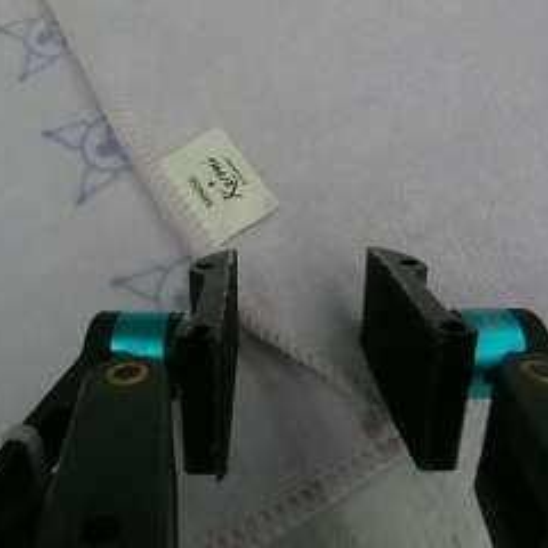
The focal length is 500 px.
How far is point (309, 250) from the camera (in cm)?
15.3
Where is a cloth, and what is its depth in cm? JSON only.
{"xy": [498, 140], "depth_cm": 16.1}
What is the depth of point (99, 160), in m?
0.175
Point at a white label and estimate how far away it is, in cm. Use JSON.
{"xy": [208, 170], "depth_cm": 16.7}
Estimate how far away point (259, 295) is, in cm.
14.2
